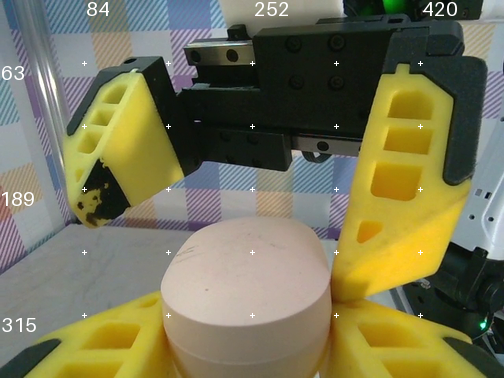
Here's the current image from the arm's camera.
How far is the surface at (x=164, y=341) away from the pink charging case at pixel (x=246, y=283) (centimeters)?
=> 2.3
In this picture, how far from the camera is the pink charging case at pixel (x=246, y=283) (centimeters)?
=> 6.5
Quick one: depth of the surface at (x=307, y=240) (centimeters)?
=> 8.4
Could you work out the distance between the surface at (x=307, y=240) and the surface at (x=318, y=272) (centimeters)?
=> 1.5
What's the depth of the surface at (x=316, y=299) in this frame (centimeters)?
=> 6.1
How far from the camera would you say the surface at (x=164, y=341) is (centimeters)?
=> 6.8
